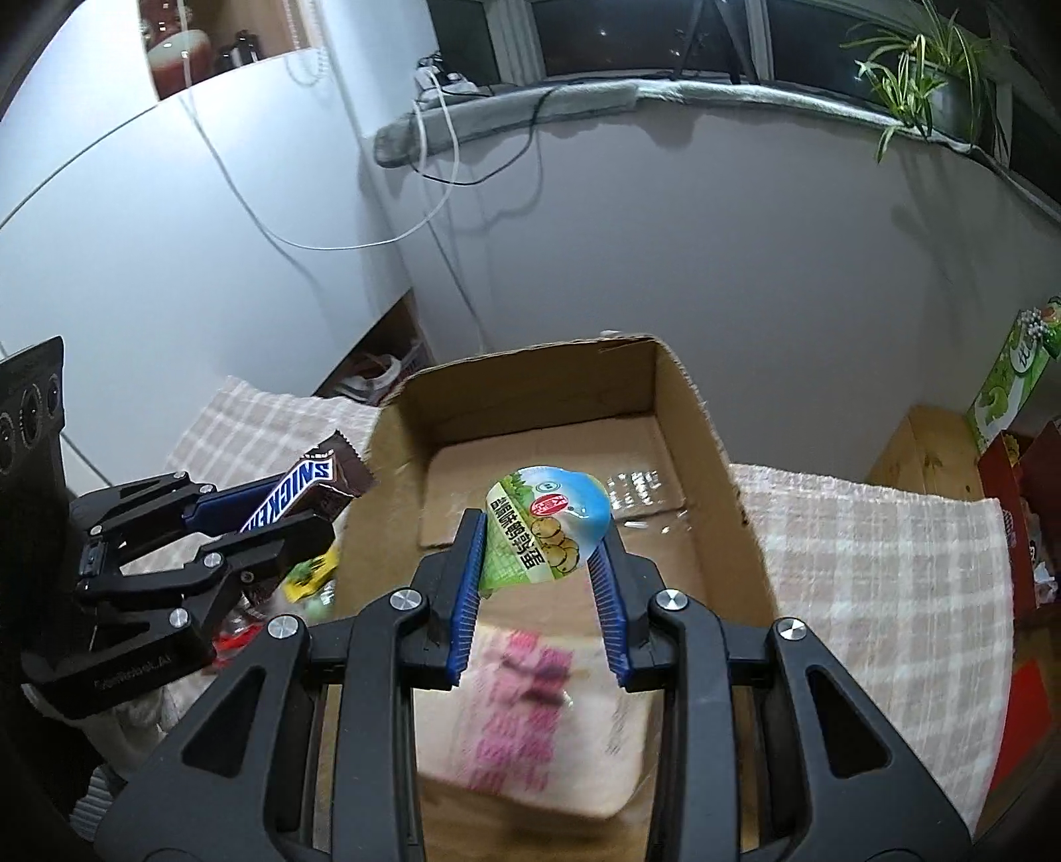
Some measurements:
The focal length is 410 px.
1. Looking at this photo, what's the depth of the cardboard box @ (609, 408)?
26.1 cm
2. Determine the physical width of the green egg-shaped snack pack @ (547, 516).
3.2 cm
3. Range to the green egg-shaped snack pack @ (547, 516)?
10.5 cm
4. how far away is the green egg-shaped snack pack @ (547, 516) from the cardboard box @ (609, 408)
16.6 cm
